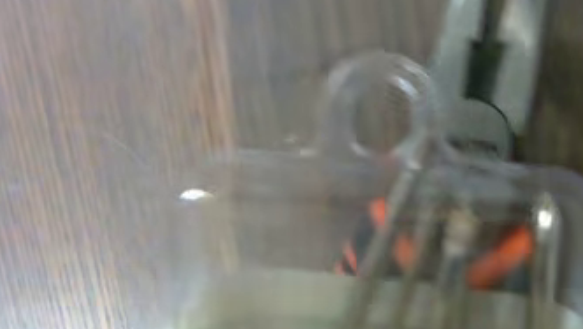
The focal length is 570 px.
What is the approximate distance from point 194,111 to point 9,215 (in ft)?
0.21

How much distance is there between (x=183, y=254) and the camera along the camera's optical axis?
14.7 cm

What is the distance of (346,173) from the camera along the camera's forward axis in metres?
0.13

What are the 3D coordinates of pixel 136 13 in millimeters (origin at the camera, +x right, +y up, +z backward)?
(-36, 35, -144)

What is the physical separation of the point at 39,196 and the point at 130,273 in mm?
32

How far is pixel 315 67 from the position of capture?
12.9 centimetres

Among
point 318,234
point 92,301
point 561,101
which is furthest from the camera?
point 92,301

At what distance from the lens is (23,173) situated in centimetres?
16.1

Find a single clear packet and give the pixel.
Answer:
[385,328]

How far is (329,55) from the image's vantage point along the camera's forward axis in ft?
0.42

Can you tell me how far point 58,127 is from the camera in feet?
0.51

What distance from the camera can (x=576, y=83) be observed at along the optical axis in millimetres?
110

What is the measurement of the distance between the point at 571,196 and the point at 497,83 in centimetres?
2.8

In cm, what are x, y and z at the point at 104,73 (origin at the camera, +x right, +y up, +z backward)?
(-4.5, 2.2, -14.9)

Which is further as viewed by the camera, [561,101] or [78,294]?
[78,294]

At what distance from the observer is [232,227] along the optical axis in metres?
0.14

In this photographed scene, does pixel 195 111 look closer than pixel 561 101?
No

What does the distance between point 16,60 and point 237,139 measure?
6.3 centimetres
